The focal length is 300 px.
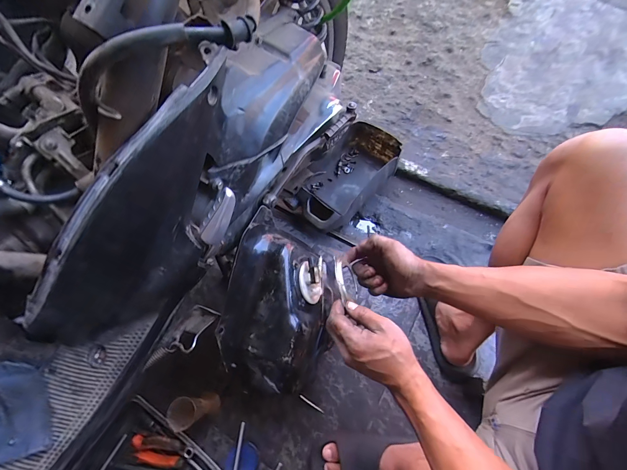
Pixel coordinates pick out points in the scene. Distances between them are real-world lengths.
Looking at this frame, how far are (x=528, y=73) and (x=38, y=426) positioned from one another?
1.50 meters

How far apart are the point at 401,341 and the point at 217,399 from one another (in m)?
0.47

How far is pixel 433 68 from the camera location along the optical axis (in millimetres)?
1052

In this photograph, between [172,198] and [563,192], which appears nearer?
[172,198]

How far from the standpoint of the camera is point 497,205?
82.2 cm

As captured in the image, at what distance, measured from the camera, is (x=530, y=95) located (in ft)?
3.20

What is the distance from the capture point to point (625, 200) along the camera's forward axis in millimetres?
360

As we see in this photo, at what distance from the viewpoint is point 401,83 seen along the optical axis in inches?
40.52

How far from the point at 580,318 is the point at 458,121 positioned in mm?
792

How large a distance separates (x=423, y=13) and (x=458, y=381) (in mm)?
1296

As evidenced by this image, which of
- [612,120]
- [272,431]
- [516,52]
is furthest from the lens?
[516,52]

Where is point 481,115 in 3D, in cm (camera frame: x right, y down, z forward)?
(54.3, -38.8, 96.1)

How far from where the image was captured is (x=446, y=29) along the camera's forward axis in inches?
43.96

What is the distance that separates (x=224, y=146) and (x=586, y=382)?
0.51 m

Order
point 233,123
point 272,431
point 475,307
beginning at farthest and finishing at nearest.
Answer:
point 272,431 → point 475,307 → point 233,123

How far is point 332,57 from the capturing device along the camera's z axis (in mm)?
785

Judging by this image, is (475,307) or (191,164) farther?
(475,307)

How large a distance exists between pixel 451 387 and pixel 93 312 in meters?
0.66

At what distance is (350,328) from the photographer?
0.38 m

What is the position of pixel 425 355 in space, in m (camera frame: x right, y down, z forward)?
(0.248, 0.267, 0.658)

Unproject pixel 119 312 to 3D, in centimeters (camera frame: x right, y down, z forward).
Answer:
(-25.4, 10.1, 38.7)

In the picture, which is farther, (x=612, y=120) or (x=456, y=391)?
(x=612, y=120)

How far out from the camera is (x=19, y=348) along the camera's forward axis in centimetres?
45.1
